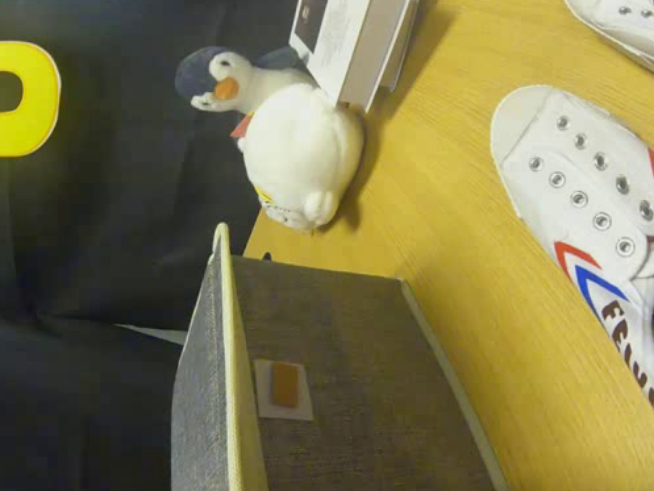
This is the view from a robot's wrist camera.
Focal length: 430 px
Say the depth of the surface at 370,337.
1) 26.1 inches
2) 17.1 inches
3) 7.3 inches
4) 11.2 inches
4)
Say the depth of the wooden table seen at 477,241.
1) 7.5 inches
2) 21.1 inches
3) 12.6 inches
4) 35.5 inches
3)
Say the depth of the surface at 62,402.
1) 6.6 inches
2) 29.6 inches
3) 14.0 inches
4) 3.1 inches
2)
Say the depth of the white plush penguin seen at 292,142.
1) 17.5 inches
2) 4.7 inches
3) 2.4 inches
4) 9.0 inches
1)
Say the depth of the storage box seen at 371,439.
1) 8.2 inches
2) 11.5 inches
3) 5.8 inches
1)
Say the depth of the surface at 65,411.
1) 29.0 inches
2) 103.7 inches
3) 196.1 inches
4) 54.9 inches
1)
